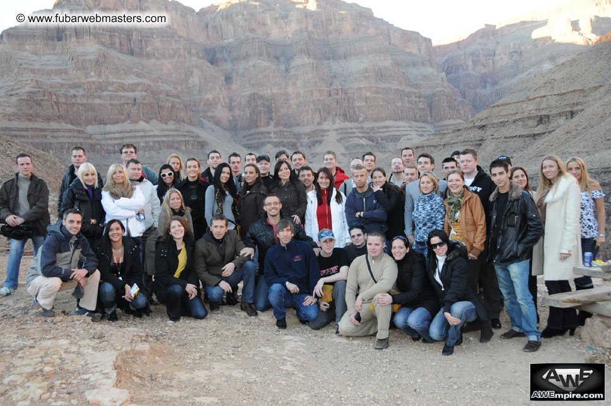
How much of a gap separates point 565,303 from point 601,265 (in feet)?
2.82

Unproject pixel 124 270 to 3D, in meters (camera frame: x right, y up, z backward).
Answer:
(-2.85, -1.06, -7.51)

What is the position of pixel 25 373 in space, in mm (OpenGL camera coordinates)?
(-2997, -1826, -5098)

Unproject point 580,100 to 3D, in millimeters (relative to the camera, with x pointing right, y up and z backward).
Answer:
(30080, 11211, -52094)

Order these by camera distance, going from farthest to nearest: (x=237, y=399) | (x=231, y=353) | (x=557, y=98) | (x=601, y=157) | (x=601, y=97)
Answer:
(x=557, y=98) > (x=601, y=97) > (x=601, y=157) > (x=231, y=353) > (x=237, y=399)

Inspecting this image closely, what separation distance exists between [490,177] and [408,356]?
3.33 meters

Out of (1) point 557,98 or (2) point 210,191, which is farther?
(1) point 557,98

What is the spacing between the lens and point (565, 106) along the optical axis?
53.2m

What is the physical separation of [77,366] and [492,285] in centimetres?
591

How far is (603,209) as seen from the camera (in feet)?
24.3

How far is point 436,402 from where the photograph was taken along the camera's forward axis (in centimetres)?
535

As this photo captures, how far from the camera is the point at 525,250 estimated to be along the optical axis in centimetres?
660

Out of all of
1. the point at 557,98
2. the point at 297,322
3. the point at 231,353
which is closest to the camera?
the point at 231,353

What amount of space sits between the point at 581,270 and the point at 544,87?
6125 cm

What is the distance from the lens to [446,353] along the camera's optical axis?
658cm

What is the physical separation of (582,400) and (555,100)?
5807cm

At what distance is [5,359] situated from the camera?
17.7 ft

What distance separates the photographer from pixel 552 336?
6.94 meters

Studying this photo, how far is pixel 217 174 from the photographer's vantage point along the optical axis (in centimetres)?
877

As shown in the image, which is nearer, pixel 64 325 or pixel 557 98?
pixel 64 325

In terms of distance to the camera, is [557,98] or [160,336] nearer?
[160,336]

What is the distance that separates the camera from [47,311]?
6922 mm

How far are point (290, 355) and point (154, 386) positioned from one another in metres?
1.93
